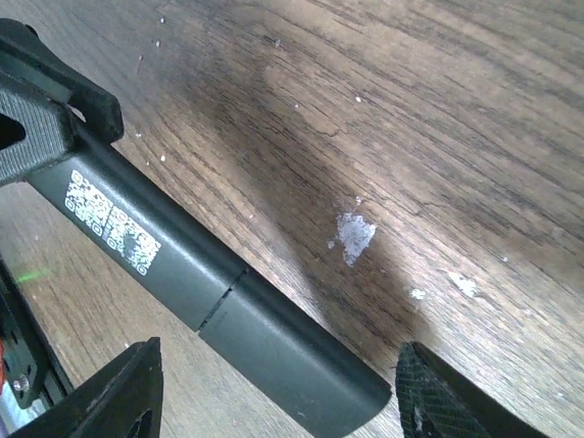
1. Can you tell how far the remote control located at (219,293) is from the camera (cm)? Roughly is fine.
13 centimetres
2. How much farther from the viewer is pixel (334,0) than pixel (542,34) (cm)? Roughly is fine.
4 centimetres
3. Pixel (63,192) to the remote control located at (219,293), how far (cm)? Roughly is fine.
7 centimetres
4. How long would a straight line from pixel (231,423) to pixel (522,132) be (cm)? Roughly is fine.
19 centimetres
